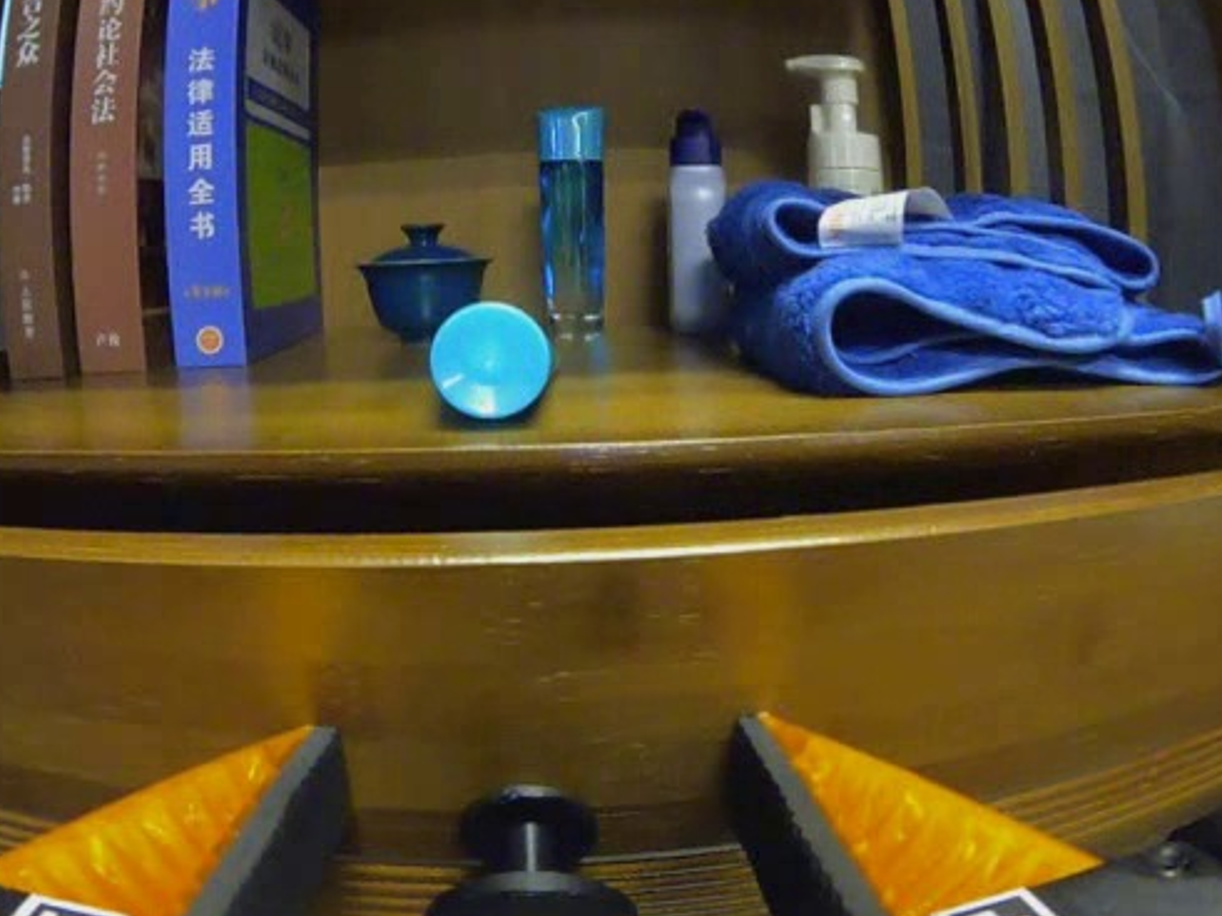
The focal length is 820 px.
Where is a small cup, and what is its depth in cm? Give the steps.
Pixel: (491, 352)
Edge pixels: (429, 360), (551, 360)
Apparent span = 551 − 429 = 122 px
Real span ≈ 3.3 cm
Depth = focal length × real span / apparent span = 820 × 3.3 / 122 = 22.2 cm
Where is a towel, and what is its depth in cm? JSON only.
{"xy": [1001, 294], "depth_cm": 22.5}
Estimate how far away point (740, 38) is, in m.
0.48
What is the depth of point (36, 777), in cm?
14.7
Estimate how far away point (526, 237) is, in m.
0.51
